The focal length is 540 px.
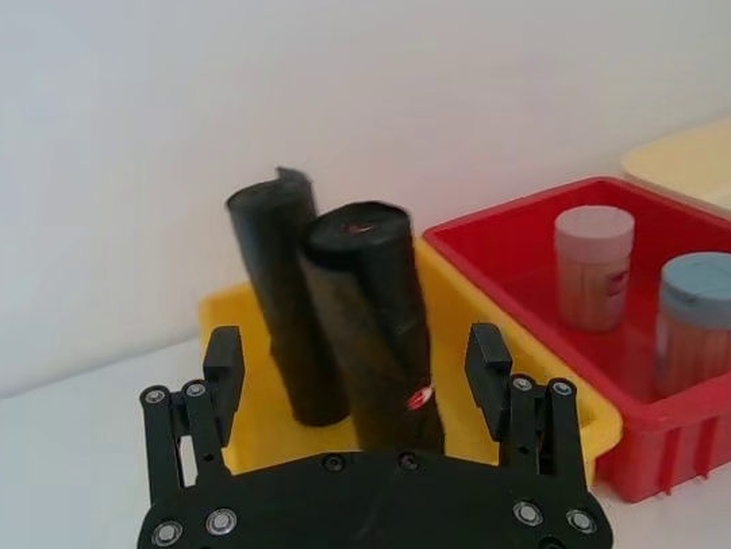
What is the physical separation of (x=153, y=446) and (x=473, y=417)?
0.826 ft

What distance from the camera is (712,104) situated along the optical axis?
0.58m

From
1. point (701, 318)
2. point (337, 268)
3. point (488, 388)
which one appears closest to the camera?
point (488, 388)

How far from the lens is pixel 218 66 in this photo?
1.319 ft

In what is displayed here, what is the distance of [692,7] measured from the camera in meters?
0.52

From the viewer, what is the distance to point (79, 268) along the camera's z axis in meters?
0.43

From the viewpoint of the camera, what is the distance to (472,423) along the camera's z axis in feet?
1.11

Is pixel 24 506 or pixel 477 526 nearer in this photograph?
pixel 477 526

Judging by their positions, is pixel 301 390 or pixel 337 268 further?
pixel 301 390

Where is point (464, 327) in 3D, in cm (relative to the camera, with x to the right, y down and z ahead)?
(6.6, 3.6, 35.8)

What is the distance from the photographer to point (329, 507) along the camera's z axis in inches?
3.95

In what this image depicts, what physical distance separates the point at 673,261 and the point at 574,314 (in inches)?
3.67

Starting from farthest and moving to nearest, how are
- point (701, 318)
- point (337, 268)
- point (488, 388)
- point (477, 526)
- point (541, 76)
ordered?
1. point (541, 76)
2. point (701, 318)
3. point (337, 268)
4. point (488, 388)
5. point (477, 526)

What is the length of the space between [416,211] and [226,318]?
0.689 feet

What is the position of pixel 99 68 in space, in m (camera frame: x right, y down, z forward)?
(-0.190, -0.147, 0.378)

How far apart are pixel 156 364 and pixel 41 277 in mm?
116

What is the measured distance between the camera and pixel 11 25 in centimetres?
35.0

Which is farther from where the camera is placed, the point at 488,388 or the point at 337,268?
the point at 337,268

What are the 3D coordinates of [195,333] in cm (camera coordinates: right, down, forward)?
(-15.8, 5.5, 48.9)

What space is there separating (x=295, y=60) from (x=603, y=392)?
324mm

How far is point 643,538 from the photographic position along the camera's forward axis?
25.6 centimetres

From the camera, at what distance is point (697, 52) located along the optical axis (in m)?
0.54

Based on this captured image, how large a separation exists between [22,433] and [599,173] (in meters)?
0.58
